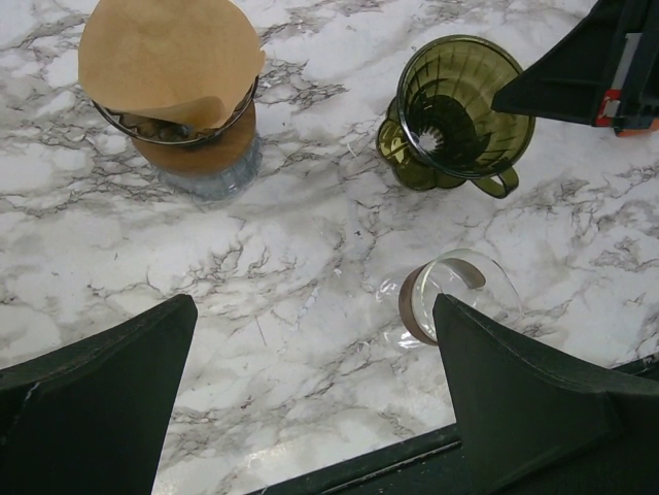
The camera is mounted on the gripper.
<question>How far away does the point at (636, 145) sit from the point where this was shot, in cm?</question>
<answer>50.4</answer>
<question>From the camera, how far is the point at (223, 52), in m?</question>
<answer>0.261</answer>
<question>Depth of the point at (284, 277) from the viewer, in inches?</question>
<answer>16.1</answer>
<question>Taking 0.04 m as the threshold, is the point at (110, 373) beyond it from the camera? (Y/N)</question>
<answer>Y.</answer>
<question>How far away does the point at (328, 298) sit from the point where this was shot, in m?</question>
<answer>0.410</answer>
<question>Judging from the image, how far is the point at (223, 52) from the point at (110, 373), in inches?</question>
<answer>9.2</answer>
